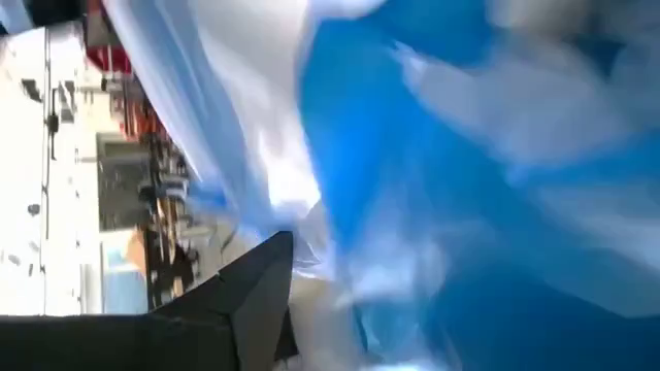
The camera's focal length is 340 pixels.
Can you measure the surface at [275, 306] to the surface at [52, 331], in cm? 5.4
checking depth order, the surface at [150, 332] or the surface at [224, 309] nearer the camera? surface at [150, 332]
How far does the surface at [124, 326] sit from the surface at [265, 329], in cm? 4.7
